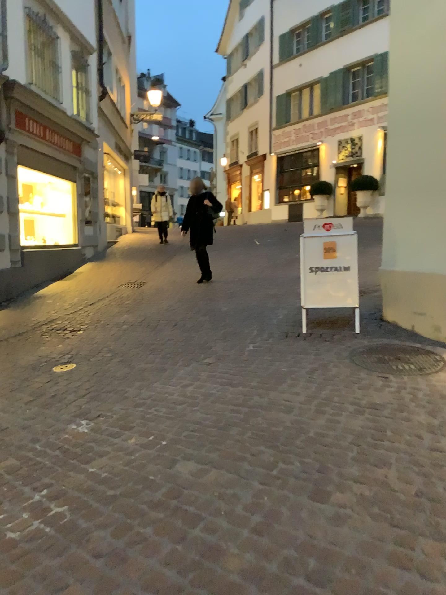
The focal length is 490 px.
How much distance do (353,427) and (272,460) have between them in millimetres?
564

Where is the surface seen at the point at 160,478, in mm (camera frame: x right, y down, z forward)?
(-301, 913, 2398)

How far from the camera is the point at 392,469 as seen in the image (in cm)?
232

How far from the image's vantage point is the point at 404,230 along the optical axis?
4.62 m

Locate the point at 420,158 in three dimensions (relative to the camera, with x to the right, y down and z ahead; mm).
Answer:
(1796, -1202, 4461)

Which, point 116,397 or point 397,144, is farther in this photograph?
point 397,144

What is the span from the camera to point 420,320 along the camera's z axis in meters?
4.52

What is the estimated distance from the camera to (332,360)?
390cm

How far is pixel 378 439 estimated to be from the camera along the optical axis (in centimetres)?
262

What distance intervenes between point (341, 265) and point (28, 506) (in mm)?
3430

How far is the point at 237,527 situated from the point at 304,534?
269 mm

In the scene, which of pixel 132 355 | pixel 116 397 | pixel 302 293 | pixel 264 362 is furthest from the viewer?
pixel 302 293

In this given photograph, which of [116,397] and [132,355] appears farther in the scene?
[132,355]

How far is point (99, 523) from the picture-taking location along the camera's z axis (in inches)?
82.6

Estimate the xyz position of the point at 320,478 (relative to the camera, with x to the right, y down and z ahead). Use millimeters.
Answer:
(458, 872, 2289)

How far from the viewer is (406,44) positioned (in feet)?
14.5

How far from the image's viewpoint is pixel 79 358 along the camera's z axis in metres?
4.35

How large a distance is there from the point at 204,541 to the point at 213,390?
5.15 ft

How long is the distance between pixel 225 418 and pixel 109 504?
96 cm

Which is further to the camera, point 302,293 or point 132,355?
point 302,293

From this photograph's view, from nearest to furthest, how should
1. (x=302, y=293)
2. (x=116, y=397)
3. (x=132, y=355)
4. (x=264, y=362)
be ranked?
(x=116, y=397), (x=264, y=362), (x=132, y=355), (x=302, y=293)

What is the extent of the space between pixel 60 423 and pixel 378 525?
2.01 metres

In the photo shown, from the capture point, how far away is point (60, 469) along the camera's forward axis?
101 inches
